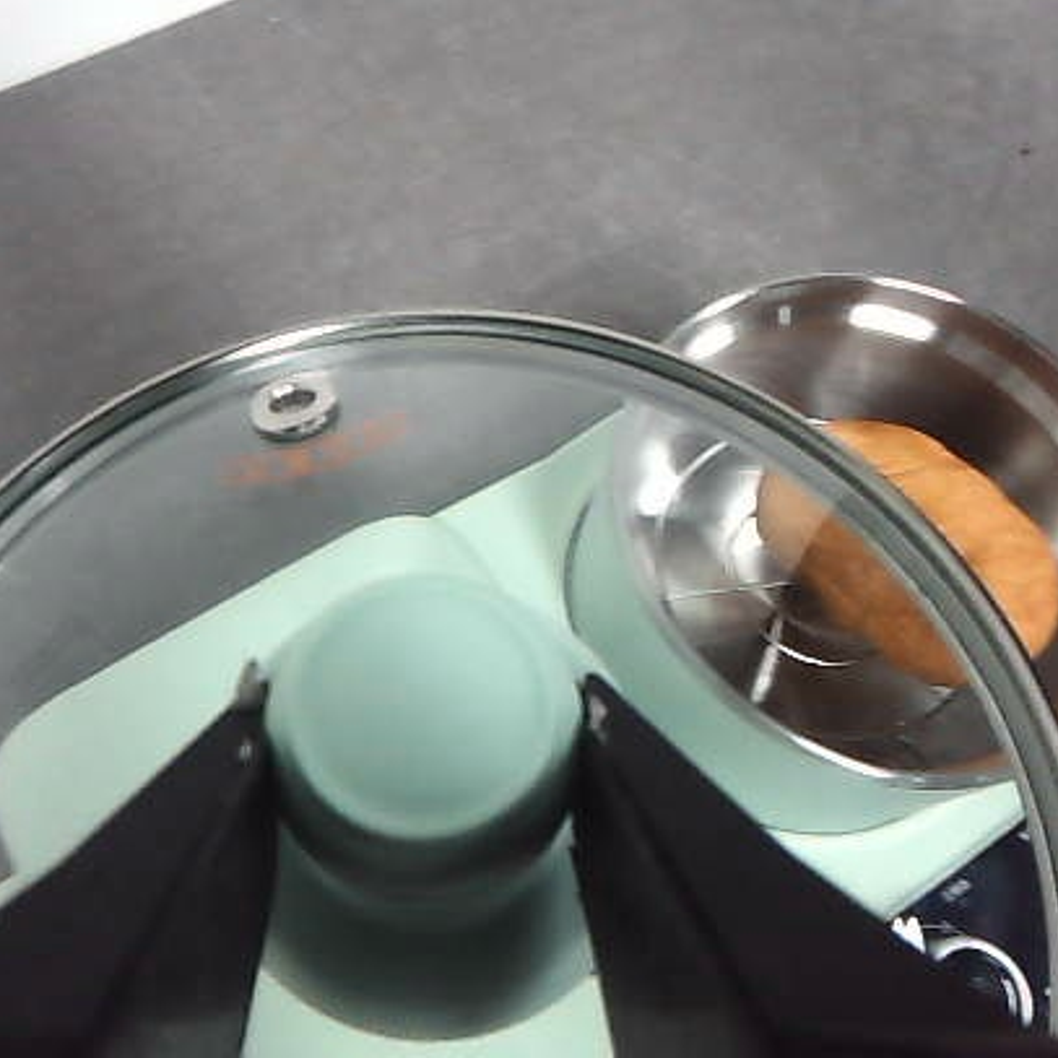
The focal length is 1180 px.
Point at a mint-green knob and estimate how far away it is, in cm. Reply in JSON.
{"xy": [425, 700], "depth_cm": 10.9}
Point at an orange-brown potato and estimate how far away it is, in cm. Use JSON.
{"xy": [986, 526], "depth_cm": 33.6}
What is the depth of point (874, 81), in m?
0.604
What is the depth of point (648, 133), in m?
0.581
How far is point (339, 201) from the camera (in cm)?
55.2
